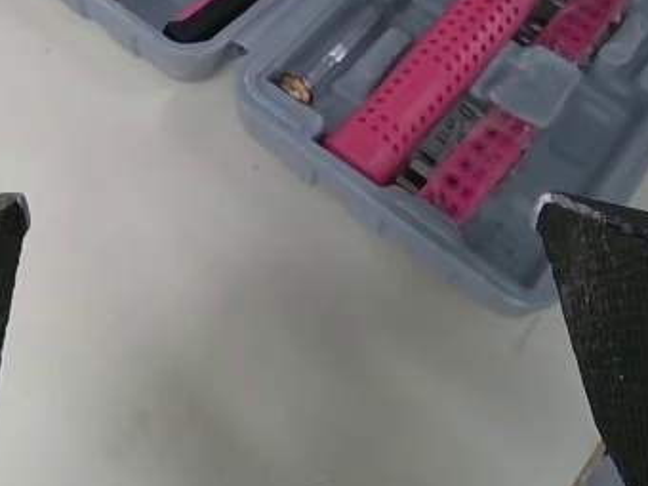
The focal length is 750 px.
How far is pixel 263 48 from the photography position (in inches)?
9.43

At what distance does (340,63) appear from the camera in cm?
25.2

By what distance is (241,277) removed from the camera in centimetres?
22.5

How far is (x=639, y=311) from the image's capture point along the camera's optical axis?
3.43 inches

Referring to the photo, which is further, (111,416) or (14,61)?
(14,61)

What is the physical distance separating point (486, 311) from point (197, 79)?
0.388 feet

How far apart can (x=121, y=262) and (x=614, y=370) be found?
0.518 ft

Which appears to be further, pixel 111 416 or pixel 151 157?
pixel 151 157

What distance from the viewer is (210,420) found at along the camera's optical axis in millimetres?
207

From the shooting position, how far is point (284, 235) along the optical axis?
0.233m

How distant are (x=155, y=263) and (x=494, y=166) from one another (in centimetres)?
10.7

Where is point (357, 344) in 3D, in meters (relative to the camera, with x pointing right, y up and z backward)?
(0.009, -0.028, -0.224)

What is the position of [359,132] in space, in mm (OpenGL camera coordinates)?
(11, 34, -234)

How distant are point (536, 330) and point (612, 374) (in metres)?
0.145

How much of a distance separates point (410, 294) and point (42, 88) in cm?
13.6

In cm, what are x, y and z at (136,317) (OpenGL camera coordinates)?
(-5.4, -2.1, -21.5)

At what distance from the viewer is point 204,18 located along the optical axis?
9.63 inches

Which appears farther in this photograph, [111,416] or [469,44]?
[469,44]

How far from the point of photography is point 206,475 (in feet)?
0.662

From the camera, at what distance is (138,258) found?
221 mm
